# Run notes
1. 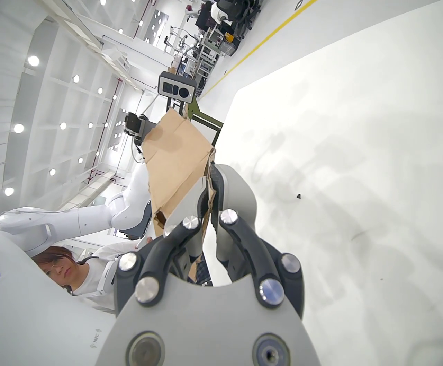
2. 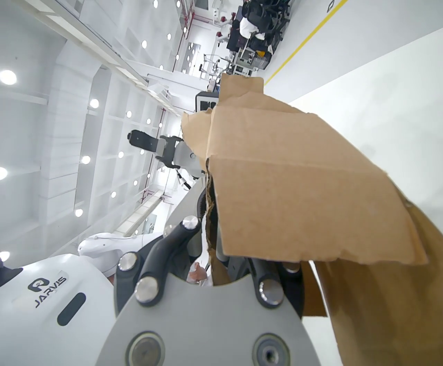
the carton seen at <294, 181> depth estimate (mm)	64
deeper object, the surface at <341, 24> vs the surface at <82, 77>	surface at <82, 77>
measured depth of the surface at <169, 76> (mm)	4386
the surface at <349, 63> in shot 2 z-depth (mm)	997
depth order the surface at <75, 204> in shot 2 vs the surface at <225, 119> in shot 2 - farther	surface at <75, 204> in shot 2
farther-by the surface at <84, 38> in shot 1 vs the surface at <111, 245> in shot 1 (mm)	2464
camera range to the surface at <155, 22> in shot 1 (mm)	4675
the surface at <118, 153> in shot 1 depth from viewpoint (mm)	5830
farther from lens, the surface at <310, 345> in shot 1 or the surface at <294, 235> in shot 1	surface at <294, 235> in shot 1
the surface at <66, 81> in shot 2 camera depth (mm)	3227
